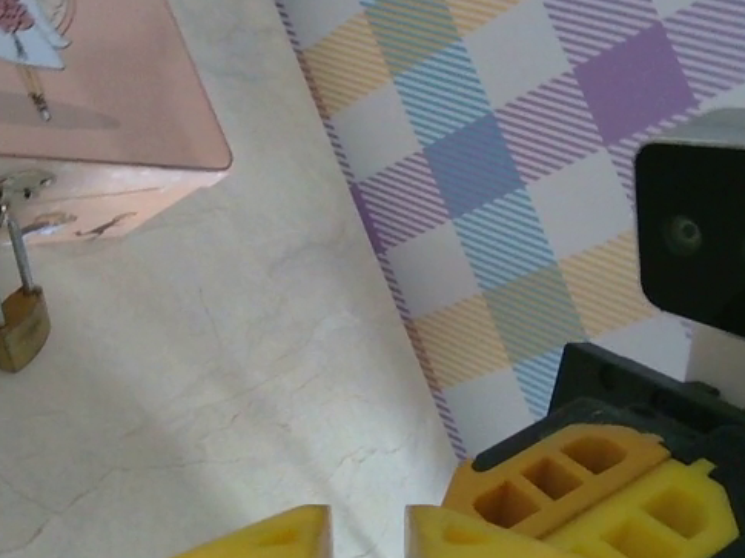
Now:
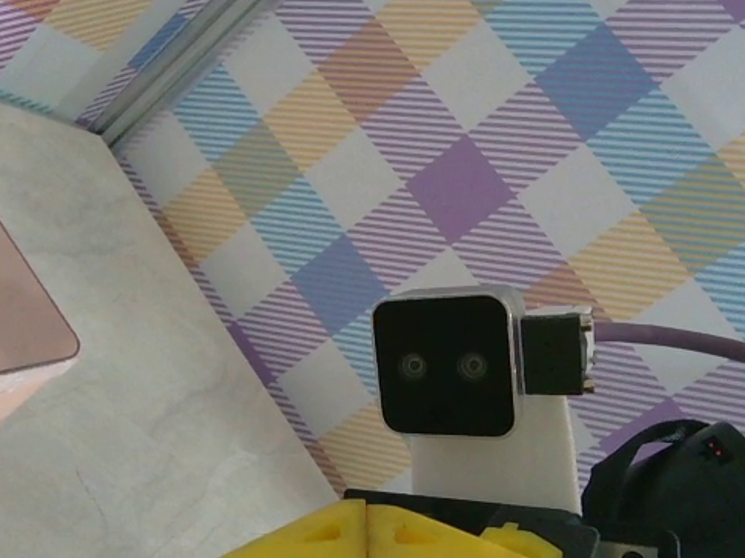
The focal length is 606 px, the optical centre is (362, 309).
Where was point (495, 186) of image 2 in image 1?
[676, 89]
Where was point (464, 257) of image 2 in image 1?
[618, 162]
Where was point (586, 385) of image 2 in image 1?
moved
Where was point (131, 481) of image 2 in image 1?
[246, 313]
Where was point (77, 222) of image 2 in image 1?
[225, 42]
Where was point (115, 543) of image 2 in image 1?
[226, 367]
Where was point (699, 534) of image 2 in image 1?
moved
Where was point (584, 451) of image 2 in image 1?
hidden
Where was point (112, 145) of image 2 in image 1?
out of view
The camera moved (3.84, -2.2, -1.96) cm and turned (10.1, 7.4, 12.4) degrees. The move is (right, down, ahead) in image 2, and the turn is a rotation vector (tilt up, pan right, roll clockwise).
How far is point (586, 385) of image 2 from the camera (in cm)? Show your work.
Match in image 1: it moved, so can't triangulate
Depth by eye ≈ 16.3 cm
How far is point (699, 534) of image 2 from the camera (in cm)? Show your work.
Match in image 1: it moved, so can't triangulate
Depth by eye ≈ 20.5 cm
